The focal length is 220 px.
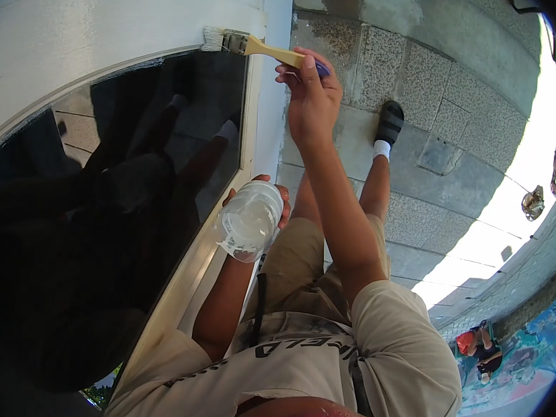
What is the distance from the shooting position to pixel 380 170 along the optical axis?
2.711 ft

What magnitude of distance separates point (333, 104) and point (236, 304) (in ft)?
1.341

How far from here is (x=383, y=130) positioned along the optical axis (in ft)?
2.936

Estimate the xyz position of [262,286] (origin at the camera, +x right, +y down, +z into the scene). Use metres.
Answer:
(-0.036, 0.196, 0.536)

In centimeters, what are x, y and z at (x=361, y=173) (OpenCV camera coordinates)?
(45.9, -18.9, 115.6)

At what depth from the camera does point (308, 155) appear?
315mm

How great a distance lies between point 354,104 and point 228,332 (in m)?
1.002

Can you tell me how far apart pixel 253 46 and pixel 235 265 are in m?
0.379

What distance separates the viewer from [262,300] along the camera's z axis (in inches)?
19.68

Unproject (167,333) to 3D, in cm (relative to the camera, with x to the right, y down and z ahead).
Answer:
(-20.3, 23.8, 33.3)

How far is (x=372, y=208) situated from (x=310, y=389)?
641 mm

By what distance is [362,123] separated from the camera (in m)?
0.956

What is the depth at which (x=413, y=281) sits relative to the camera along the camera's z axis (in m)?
1.681

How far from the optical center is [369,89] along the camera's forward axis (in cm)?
83.8

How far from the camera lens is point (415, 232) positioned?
1312 mm

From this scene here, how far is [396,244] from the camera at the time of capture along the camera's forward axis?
4.620ft
